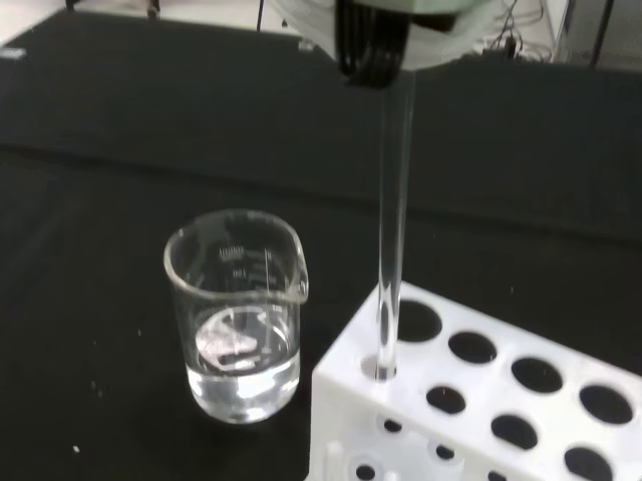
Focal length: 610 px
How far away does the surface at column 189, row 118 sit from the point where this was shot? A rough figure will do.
around 24 in
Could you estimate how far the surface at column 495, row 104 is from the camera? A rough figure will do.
around 25 in
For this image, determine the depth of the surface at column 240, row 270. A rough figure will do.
around 14 in
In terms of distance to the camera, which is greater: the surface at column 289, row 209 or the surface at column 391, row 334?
the surface at column 289, row 209
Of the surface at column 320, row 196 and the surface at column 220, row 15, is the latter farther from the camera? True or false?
true
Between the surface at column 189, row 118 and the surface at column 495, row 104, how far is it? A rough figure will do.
around 12 in
